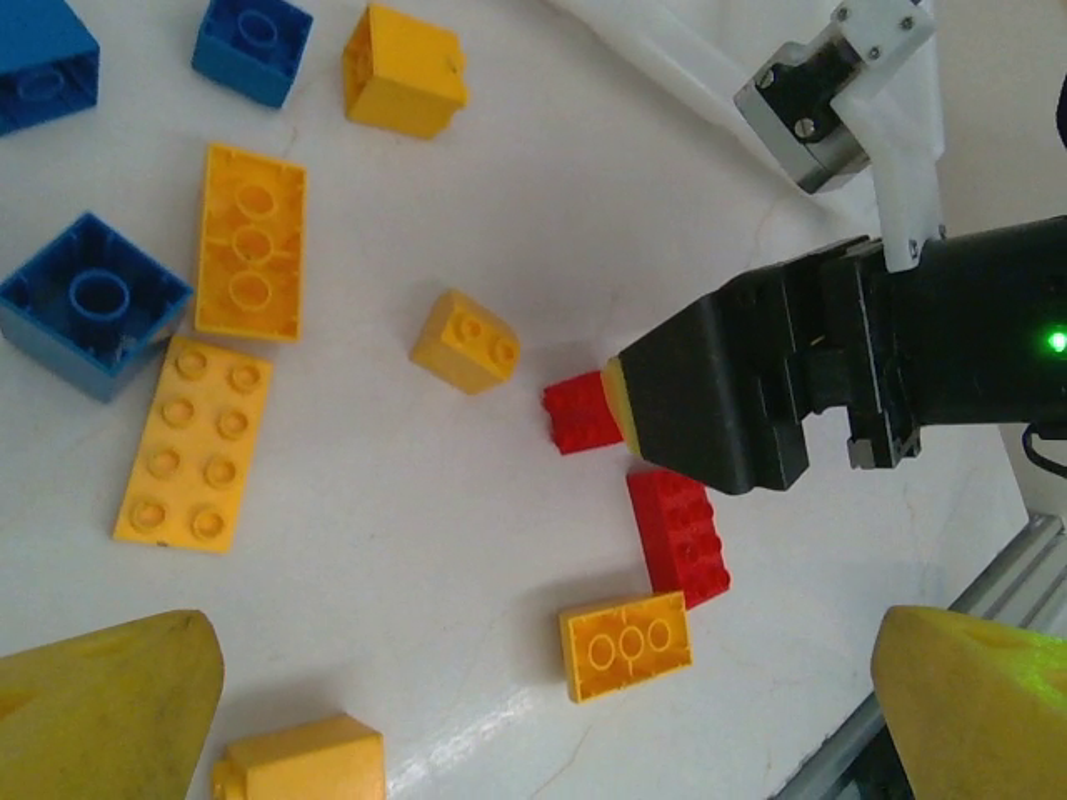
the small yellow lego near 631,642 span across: 3 cm
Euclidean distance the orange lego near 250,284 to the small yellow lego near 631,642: 20 cm
